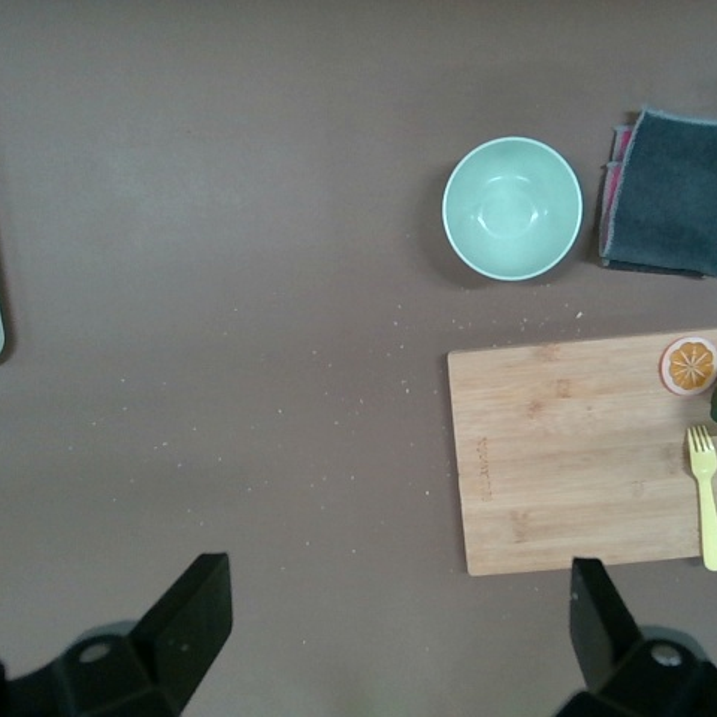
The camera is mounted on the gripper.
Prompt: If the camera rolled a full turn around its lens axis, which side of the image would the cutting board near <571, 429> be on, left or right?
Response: Right

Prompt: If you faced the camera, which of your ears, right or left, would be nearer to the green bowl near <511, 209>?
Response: Left

